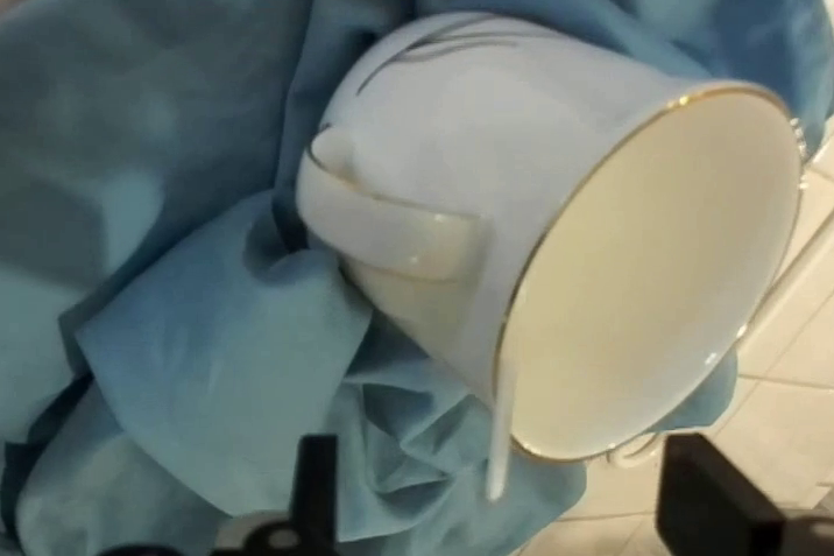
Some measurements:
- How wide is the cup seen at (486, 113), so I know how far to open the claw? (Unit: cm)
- 7.9 cm
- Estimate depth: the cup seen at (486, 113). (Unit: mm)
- 175 mm
